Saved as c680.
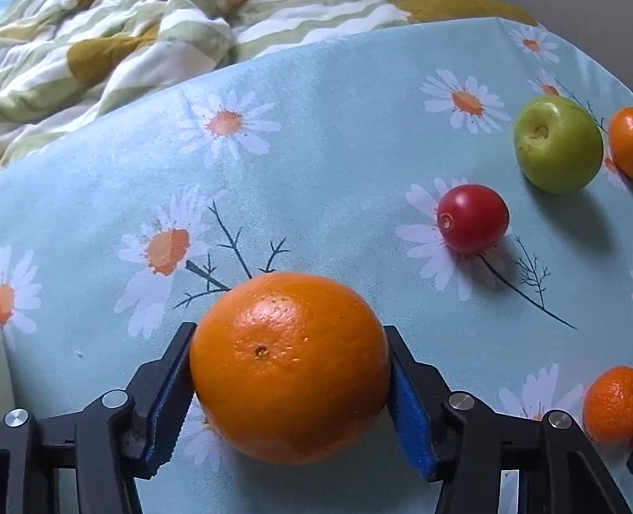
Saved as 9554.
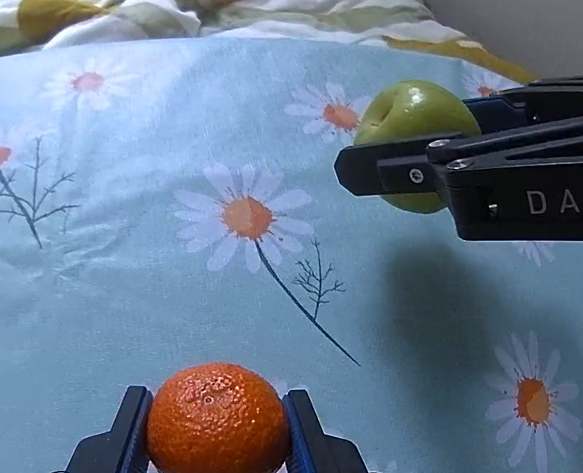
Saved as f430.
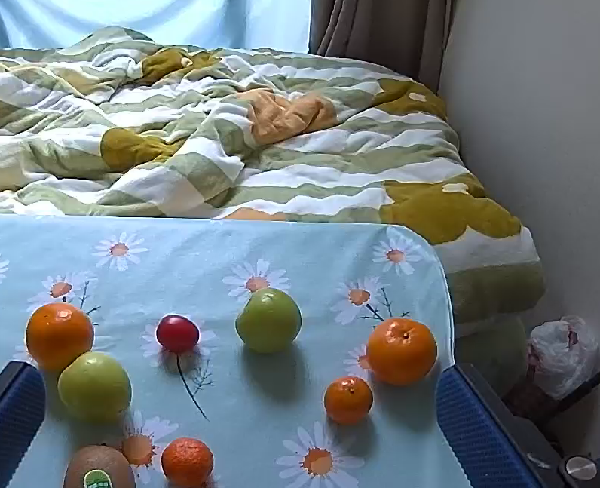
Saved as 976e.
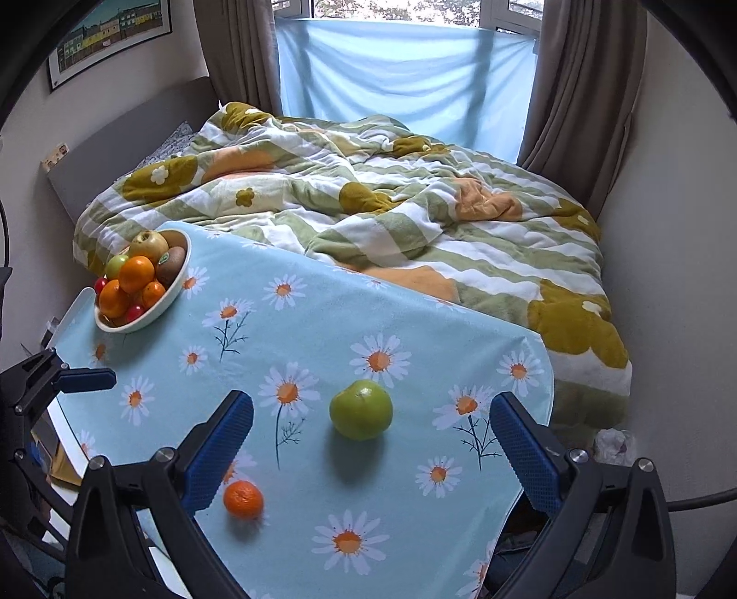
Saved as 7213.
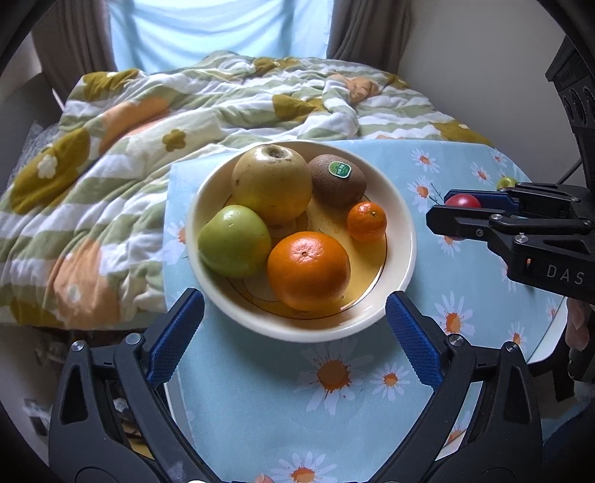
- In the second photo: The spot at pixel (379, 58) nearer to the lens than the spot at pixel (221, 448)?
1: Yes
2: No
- 2
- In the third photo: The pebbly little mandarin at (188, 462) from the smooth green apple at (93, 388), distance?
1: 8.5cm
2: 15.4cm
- 1
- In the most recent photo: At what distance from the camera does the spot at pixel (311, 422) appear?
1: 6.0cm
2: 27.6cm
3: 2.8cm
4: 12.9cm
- 4
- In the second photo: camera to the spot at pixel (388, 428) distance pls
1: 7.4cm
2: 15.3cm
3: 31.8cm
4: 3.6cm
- 2
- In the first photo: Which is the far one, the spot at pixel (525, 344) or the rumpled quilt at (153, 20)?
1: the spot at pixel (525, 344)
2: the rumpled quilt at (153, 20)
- 2
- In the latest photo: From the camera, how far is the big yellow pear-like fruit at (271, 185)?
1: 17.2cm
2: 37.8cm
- 1
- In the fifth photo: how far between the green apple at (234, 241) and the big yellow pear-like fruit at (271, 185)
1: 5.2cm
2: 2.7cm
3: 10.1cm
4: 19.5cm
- 1
